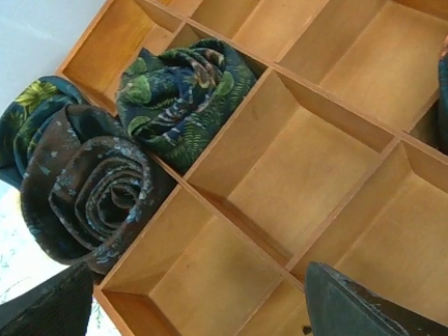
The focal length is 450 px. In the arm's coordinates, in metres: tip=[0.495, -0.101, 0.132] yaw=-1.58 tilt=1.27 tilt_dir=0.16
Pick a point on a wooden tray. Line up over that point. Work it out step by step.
Wooden tray: at (322, 182)
Spot straight below the gripper: (312, 316)
Gap right in the picture ≈ 0.013 m
Gap up in the picture ≈ 0.078 m
Picture right, in the arm's axes = (cos(yaw), sin(yaw)) = (cos(-1.58), sin(-1.58)) = (-0.009, -1.000)
Picture up, in the arm's axes = (-sin(yaw), cos(yaw)) = (1.000, -0.009)
Move = gap right × picture right + gap up × picture up = 0.013 × (-0.009, -1.000) + 0.078 × (1.000, -0.009) = (0.078, -0.014) m
New position = tip + move = (0.495, -0.101) + (0.078, -0.014) = (0.573, -0.115) m
Length of the move = √(0.078² + (-0.014)²) = 0.079 m
Lined up already (within 0.02 m)? 0.079 ≥ 0.02, so no
